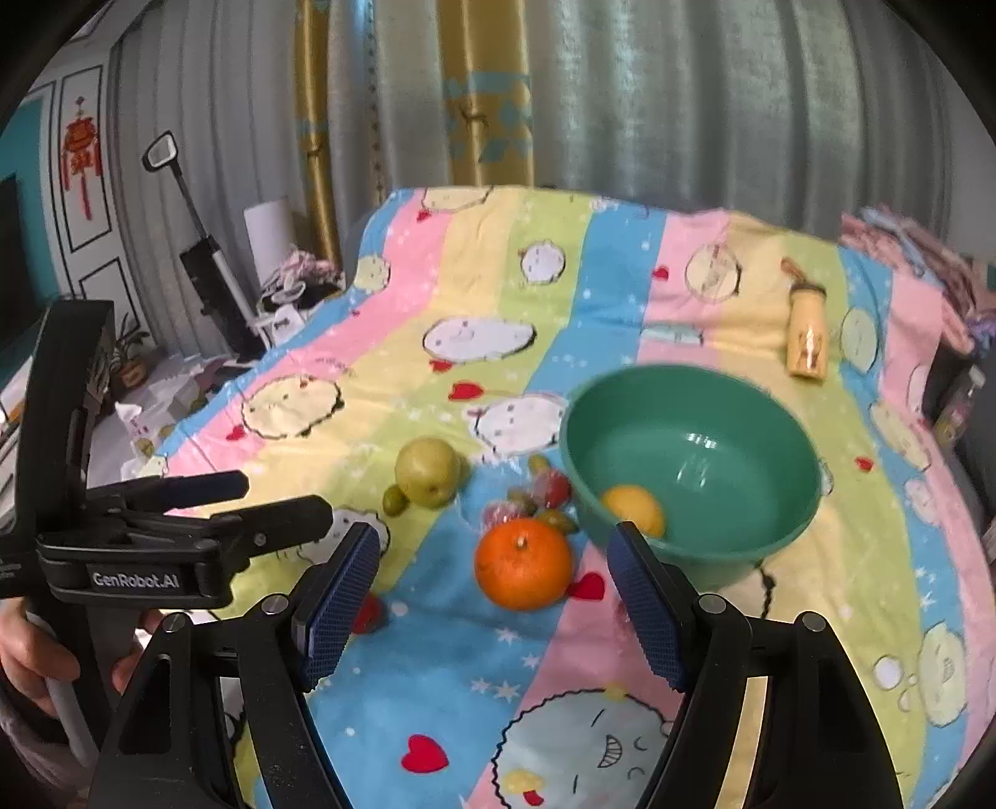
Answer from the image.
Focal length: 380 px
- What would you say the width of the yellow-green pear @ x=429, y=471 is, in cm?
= 5.8
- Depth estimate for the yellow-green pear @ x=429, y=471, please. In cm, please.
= 29.7
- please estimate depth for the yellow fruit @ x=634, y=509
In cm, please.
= 24.2
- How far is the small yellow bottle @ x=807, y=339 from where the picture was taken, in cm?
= 39.8
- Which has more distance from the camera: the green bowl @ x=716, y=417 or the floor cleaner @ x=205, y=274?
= floor cleaner
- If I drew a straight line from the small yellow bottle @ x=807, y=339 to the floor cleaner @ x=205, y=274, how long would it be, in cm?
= 165.9
